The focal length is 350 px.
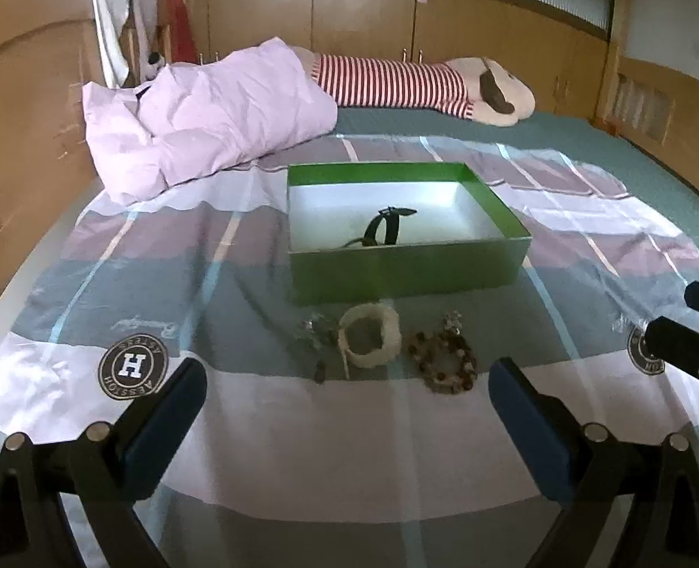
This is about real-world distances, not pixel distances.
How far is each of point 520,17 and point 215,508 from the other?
1.674 metres

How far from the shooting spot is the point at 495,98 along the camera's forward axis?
0.912 metres

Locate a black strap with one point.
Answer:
(383,228)

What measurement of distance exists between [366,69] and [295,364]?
97.7 centimetres

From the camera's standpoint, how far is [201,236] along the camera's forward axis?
43.1cm

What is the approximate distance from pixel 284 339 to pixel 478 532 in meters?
0.248

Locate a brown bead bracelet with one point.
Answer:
[445,363]

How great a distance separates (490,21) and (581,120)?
67.3 centimetres

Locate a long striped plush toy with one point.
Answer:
(414, 85)

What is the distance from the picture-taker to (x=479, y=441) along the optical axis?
0.838 feet

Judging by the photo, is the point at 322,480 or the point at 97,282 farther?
the point at 97,282

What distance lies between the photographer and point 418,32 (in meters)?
1.020

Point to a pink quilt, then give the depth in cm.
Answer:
[201, 121], 54.8 cm

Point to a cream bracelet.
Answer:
[370,340]

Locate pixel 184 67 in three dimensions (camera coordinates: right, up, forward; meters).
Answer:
(-0.345, 0.445, 0.553)

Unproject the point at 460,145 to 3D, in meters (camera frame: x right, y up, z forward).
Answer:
(0.261, 0.320, 0.732)

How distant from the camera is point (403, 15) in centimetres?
96.9

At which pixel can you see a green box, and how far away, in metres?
(406, 275), 0.356 metres

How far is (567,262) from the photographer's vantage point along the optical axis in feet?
1.397

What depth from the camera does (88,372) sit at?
269mm

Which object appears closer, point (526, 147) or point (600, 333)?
point (600, 333)

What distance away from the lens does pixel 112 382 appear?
0.269 m

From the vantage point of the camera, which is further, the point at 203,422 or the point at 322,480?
the point at 203,422
